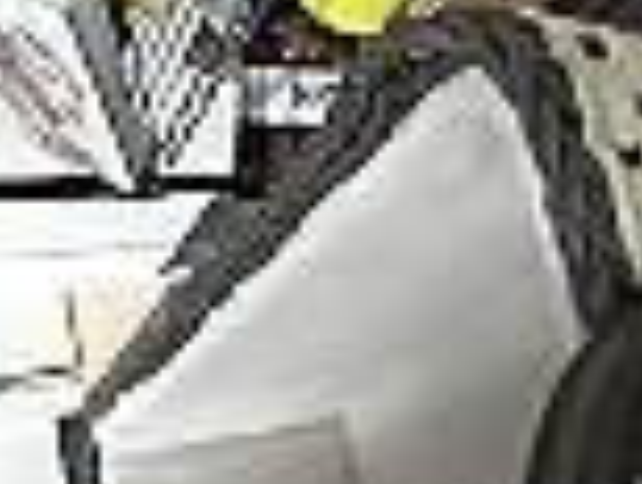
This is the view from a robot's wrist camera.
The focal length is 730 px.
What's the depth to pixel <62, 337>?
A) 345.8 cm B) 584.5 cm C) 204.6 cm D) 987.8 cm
A
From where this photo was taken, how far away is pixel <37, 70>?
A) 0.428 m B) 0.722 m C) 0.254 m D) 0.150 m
B
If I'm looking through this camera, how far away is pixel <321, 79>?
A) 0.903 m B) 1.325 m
A
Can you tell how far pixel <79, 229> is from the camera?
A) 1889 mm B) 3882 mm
A
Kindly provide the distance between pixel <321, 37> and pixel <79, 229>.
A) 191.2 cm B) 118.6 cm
B
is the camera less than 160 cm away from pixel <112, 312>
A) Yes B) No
B
